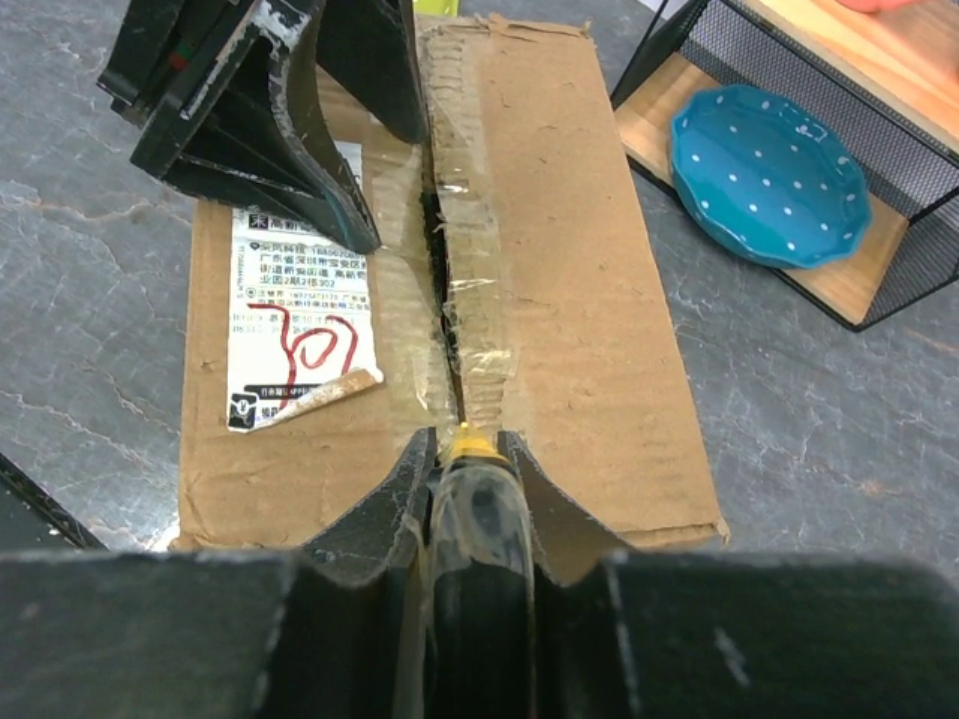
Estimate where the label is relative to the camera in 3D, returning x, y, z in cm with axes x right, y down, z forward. (-6.4, -1.6, 21.3)
